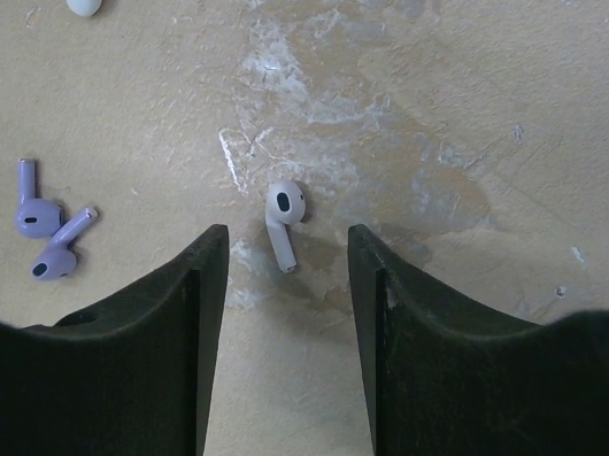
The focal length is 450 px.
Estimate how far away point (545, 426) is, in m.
0.041
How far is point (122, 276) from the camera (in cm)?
17.7
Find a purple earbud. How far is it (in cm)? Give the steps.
Position in the image: (55, 263)
Endpoints: (42, 281), (94, 209)
Span in pixels = sqrt((94 - 42)**2 + (281 - 209)**2) = 89 px
Physical span ~ 3.2 cm
Distance = focal length * physical span / span in pixels = 450 * 3.2 / 89 = 16.2 cm
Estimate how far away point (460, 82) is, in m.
0.153
